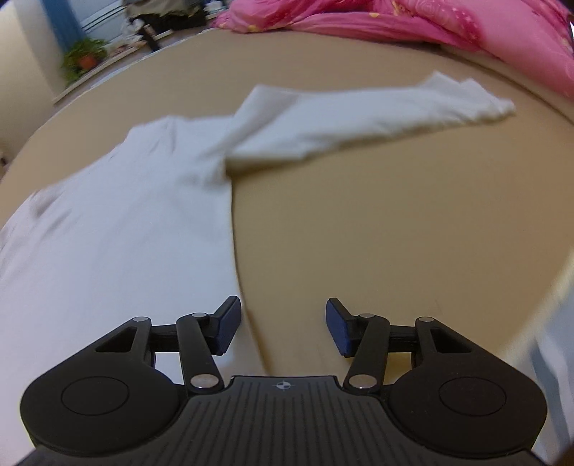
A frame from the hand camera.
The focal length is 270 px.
I'd like the distance from the camera to the surface at x=337, y=109. Answer: Approximately 29 cm.
Estimate the camera's range to the surface at x=296, y=12. Answer: Approximately 60 cm.
From the camera, how far is the surface at x=122, y=133? Answer: Approximately 41 cm.
Which is closest to the camera between the surface at x=205, y=35 and the surface at x=302, y=123? Answer: The surface at x=302, y=123.
What distance is the surface at x=141, y=260 from the camera at? Answer: Approximately 21 cm.
